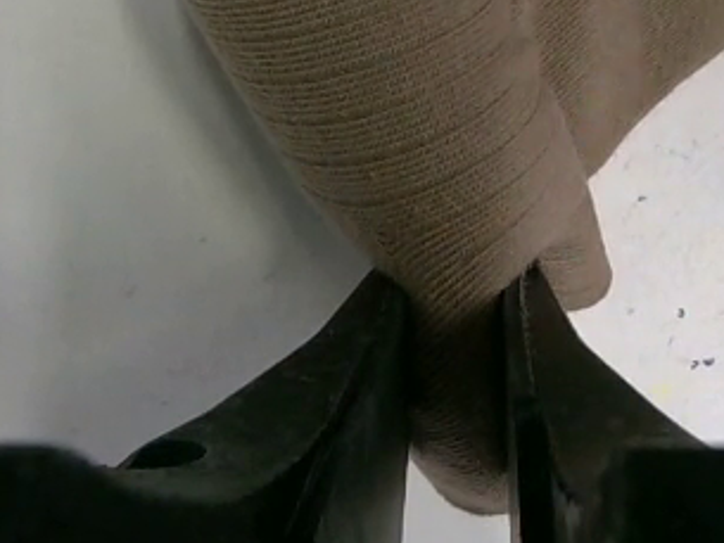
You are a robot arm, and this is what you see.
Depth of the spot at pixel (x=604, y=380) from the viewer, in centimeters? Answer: 9.4 cm
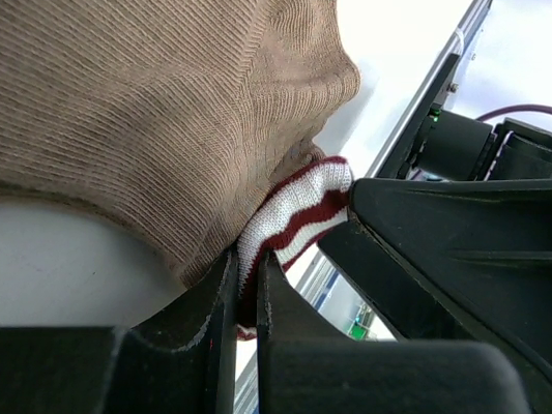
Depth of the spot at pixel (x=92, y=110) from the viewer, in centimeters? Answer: 7.1 cm
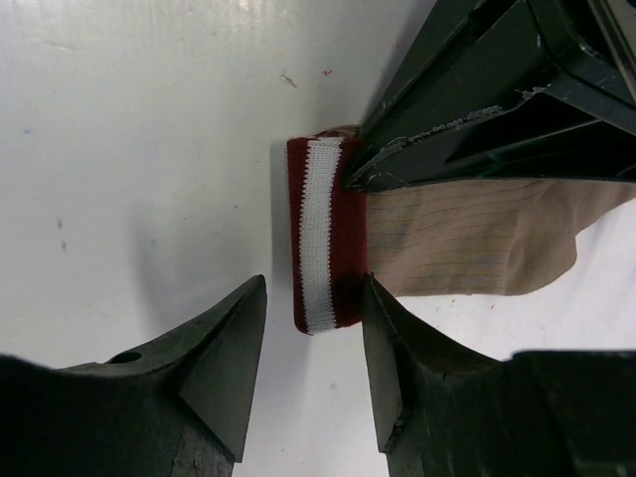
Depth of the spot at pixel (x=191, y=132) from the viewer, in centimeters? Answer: 12.9 cm
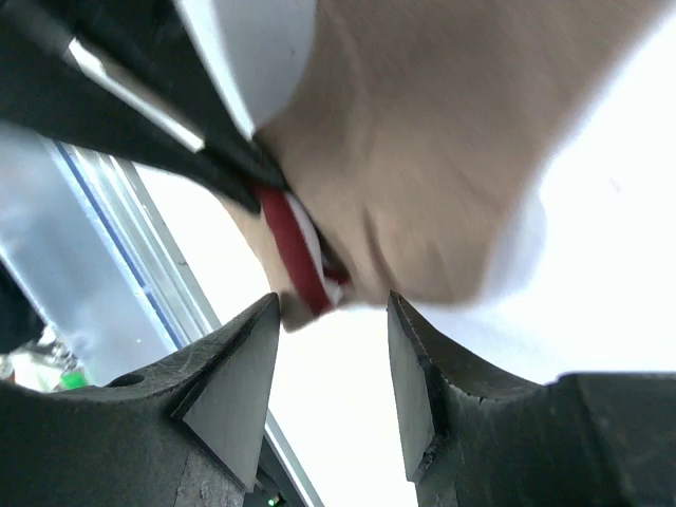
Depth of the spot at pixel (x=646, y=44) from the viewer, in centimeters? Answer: 8.6 cm
